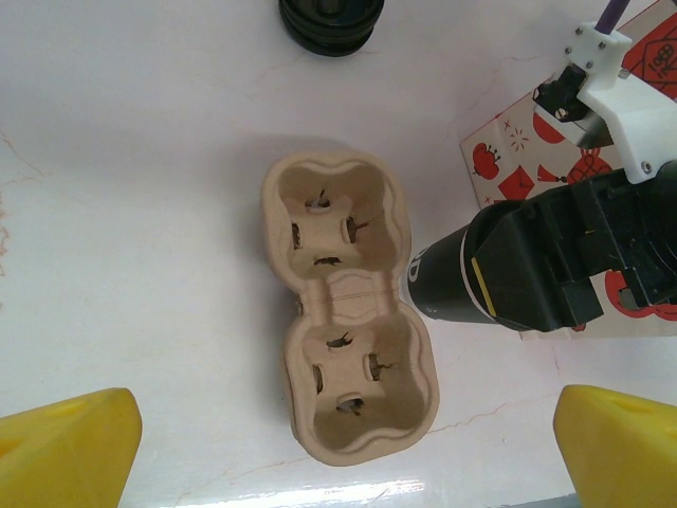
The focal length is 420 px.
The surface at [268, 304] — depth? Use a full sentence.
The surface at [268, 304] has a depth from the camera of 31.6 cm.
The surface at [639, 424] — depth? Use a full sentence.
The surface at [639, 424] has a depth from the camera of 7.1 cm.
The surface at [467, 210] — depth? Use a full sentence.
The surface at [467, 210] has a depth from the camera of 41.1 cm.
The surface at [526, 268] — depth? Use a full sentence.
The surface at [526, 268] has a depth from the camera of 19.9 cm.
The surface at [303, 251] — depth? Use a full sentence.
The surface at [303, 251] has a depth from the camera of 31.9 cm.
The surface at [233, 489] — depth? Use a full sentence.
The surface at [233, 489] has a depth from the camera of 28.1 cm.
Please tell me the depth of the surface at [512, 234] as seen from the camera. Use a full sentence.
The distance between the lens and the surface at [512, 234] is 20.3 cm.
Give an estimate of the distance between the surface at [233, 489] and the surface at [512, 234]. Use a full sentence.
The segment joining the surface at [233, 489] and the surface at [512, 234] has a length of 24.4 cm.
